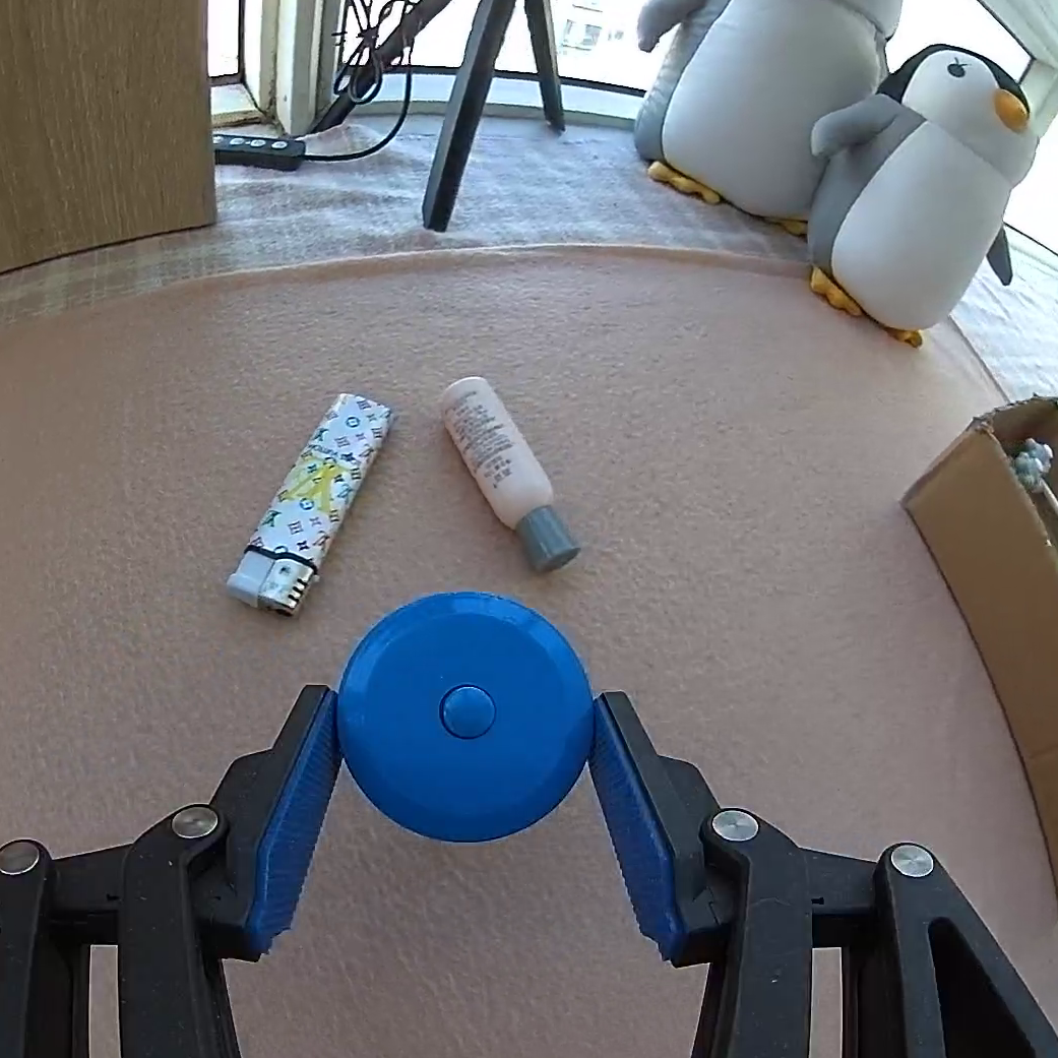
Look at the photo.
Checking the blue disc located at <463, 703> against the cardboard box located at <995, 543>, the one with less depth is the blue disc.
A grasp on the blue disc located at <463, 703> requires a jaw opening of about 4.8 centimetres.
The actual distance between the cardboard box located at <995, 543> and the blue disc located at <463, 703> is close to 25.5 centimetres.
